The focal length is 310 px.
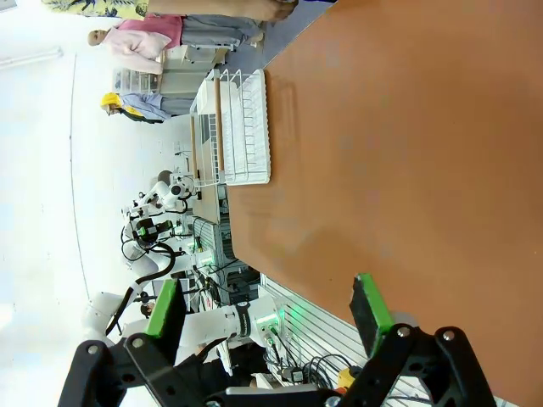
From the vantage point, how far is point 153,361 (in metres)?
0.09

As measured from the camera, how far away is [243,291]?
7.846 feet

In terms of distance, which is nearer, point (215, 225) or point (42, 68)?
point (215, 225)

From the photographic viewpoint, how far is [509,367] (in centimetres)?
24.3

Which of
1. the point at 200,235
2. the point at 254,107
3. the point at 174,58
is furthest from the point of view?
the point at 174,58

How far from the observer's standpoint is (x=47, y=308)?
3.04m

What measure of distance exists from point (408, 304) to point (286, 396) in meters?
0.39

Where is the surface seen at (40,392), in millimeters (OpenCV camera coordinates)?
(-3193, 2518, 2782)

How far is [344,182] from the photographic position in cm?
52.9

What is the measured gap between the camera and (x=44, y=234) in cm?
306.7

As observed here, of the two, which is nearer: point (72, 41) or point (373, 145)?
point (373, 145)

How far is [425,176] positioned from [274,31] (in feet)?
8.44

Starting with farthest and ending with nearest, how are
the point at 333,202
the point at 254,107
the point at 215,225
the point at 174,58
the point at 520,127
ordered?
the point at 174,58 > the point at 215,225 > the point at 254,107 > the point at 333,202 > the point at 520,127

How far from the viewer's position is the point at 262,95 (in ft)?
2.55

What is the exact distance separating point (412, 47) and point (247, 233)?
825 mm

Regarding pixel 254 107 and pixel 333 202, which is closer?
pixel 333 202

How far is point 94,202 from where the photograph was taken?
337.5 cm

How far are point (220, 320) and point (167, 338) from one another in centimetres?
98.8

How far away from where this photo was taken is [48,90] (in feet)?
9.95

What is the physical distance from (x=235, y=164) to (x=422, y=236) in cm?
79.8

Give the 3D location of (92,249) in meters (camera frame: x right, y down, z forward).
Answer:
(-2.230, 0.500, 3.357)

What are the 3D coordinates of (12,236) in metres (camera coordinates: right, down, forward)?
(-3.262, 0.345, 2.854)

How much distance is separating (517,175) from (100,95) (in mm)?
4241
